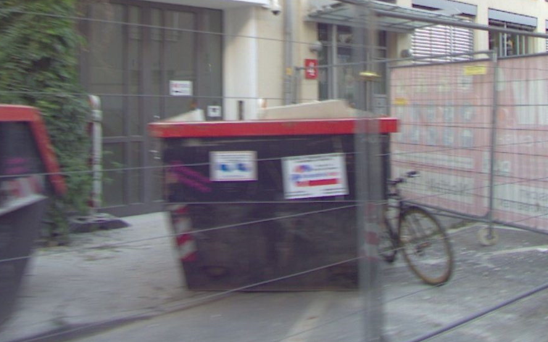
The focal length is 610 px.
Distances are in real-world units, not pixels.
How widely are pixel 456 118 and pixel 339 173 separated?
10.8 feet

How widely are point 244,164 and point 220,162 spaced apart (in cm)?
20

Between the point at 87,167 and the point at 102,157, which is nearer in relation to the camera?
the point at 87,167

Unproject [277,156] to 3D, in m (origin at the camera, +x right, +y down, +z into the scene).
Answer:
(0.02, -0.11, 4.55)

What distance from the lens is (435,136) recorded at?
7.95 meters

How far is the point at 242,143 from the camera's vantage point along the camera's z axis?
4.46 metres

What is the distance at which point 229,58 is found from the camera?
9124mm

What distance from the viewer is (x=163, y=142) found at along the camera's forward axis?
4.48 metres

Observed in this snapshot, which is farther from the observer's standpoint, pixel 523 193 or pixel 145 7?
pixel 145 7

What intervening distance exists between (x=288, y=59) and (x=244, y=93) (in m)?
0.91

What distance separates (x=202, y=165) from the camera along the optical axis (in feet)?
14.8

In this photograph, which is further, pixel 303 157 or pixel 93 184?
pixel 93 184

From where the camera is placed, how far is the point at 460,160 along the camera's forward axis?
7.60 metres

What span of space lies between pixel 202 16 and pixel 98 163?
112 inches

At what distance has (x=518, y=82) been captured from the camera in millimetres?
6749

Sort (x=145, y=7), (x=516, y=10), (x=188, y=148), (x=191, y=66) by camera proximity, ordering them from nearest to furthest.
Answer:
(x=188, y=148), (x=145, y=7), (x=191, y=66), (x=516, y=10)

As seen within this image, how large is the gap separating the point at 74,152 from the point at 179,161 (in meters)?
2.55

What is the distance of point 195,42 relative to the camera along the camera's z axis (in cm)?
873

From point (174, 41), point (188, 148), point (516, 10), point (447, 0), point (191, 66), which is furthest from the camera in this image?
point (174, 41)

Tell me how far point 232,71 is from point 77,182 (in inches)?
135

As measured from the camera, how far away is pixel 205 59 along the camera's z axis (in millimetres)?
8911

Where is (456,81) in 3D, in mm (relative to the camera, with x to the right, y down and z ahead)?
(2201, -1061, 7556)

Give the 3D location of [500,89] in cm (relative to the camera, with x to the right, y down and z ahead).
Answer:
(250, -89, 698)
